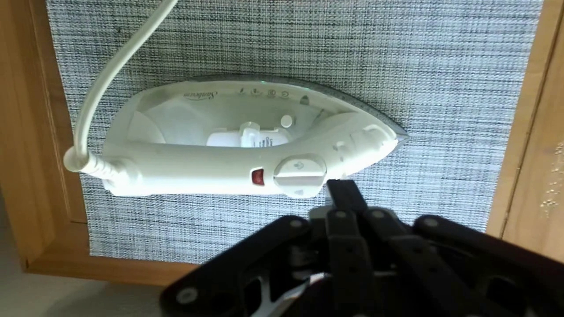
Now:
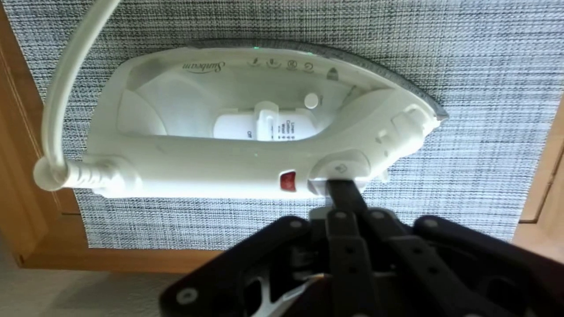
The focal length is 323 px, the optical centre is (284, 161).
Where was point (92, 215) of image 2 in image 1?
[97, 224]
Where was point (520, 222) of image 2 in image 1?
hidden
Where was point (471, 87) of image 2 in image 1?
[430, 131]
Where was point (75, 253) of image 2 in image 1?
[76, 260]
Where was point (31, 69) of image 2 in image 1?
[66, 94]
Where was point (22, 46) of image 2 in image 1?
[62, 75]
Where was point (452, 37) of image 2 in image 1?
[413, 89]
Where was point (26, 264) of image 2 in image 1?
[30, 269]
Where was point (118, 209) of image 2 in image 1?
[121, 220]
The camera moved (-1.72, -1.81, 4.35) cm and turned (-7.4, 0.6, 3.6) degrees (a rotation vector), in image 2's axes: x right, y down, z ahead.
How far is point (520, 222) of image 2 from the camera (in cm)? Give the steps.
In image 1: hidden, so can't triangulate
Depth ≈ 31.8 cm
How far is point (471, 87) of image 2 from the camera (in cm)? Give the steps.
In image 1: (430, 131)
Lens distortion: small
Without the rotation = (430, 131) rotated by (7.4, -0.6, -3.6) degrees = (426, 79)
Shift in x = 426 − 471 = -45 px
Pixels from centre = 426 − 284 = 142 px
Depth = (focal length × move right − pixels from centre × move ahead) / shift = (323 × (-1.72) − 142 × 4.35) / (-45) = (-555.56 − 617.7) / (-45) = -1173.26 / (-45) = 26.1 cm
